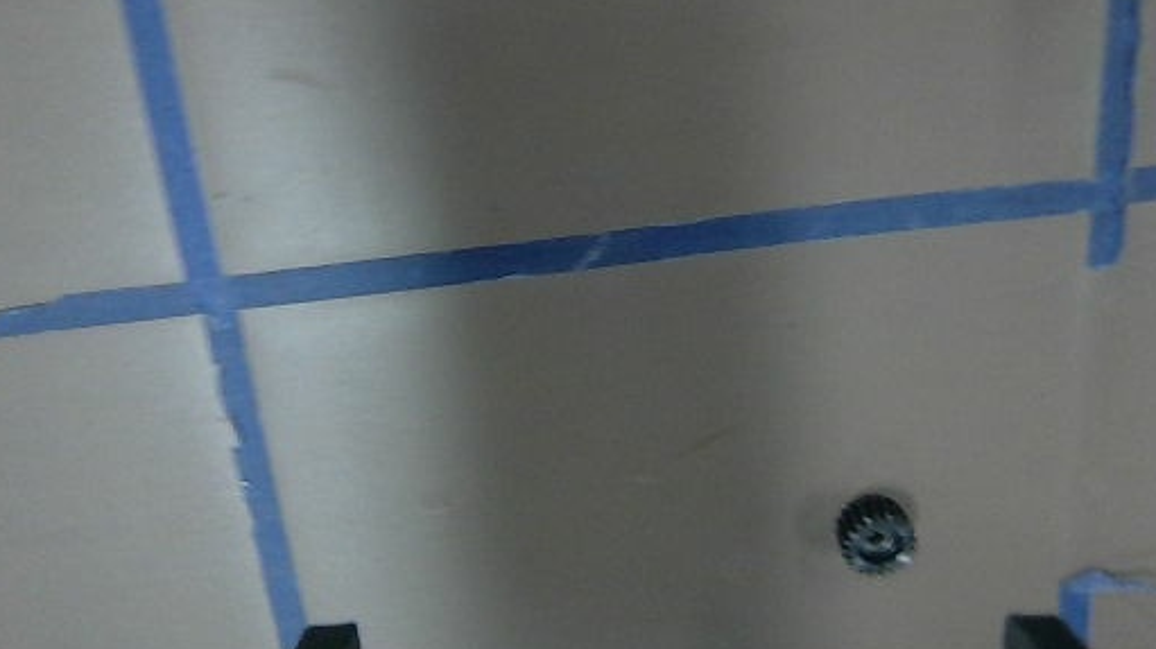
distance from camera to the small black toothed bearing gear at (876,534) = 31.2cm.
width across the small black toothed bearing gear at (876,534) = 2.2cm.
